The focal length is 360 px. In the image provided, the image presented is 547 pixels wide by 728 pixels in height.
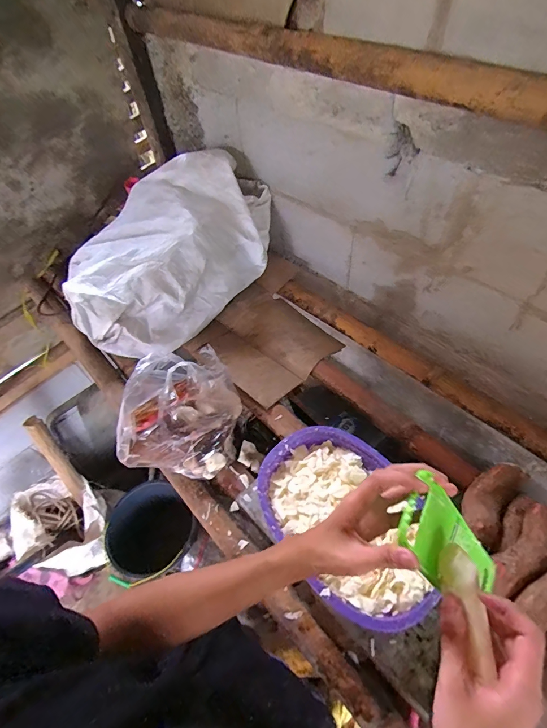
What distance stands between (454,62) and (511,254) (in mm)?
325

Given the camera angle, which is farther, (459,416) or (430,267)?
(459,416)

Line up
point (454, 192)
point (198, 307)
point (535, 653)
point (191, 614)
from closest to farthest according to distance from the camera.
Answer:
point (535, 653)
point (191, 614)
point (454, 192)
point (198, 307)

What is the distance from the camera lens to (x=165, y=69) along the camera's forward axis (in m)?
1.022

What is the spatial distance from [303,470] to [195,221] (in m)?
0.618

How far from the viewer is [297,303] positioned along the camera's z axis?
1.005 m

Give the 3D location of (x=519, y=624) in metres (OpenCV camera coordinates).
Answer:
(0.206, 0.219, 0.304)

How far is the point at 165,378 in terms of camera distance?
679mm

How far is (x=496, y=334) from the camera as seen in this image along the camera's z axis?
776mm

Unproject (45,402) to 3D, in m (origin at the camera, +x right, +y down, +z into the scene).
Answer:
(-0.798, 0.133, 1.270)

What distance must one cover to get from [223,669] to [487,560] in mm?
364

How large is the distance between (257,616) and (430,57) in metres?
1.372

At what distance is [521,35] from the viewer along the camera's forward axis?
449mm

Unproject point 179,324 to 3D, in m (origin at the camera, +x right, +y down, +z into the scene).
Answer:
(-0.226, -0.096, 0.872)

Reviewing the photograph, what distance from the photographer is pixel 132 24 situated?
959 mm

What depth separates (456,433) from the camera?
1.057m

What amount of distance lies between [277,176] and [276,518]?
0.860 metres

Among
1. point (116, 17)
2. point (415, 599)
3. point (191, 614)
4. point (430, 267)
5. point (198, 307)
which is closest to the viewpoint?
point (191, 614)

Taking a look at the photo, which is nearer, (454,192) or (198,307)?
(454,192)

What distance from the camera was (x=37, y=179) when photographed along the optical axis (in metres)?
0.994

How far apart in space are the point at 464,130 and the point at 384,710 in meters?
0.849

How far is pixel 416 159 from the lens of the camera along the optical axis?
0.666m

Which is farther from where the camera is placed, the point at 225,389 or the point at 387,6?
the point at 225,389
